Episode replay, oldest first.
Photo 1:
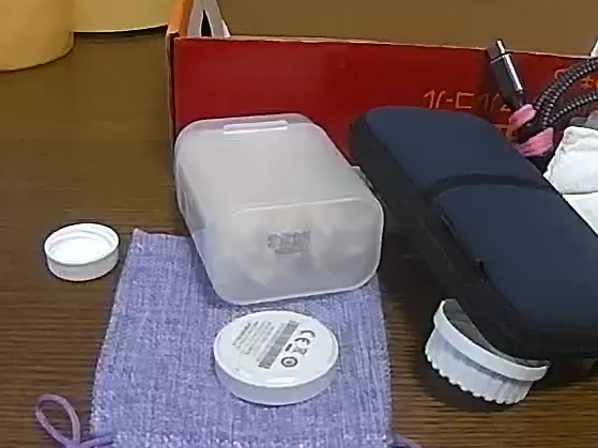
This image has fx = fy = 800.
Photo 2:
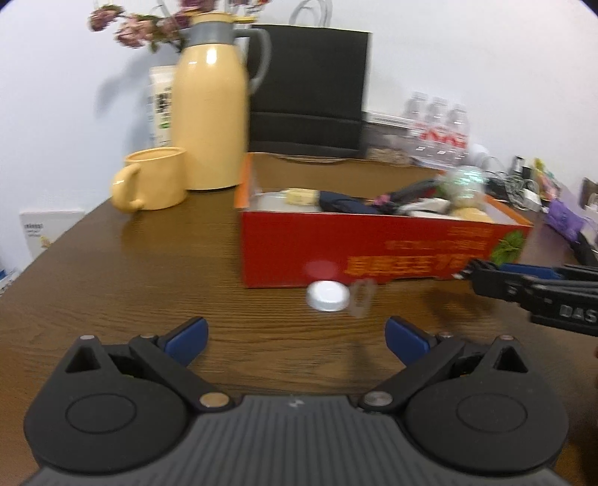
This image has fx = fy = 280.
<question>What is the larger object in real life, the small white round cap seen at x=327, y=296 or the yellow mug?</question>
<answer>yellow mug</answer>
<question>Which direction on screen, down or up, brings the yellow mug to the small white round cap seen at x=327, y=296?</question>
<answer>down</answer>
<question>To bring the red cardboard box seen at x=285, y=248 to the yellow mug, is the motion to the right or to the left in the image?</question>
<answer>left</answer>
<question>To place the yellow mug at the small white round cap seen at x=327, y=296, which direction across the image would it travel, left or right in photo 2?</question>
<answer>right</answer>
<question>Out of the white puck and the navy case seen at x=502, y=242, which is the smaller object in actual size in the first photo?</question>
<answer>white puck</answer>
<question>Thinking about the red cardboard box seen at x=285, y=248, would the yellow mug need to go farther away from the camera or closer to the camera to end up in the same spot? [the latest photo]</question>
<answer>closer</answer>
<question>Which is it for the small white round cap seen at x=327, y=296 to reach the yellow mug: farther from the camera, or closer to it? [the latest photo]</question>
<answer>farther</answer>
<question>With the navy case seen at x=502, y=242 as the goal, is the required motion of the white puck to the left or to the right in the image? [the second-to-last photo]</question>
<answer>right</answer>
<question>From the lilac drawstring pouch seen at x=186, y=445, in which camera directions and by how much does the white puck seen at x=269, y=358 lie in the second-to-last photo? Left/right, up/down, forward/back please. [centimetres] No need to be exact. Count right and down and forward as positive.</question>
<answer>[+2, -2, +3]</answer>
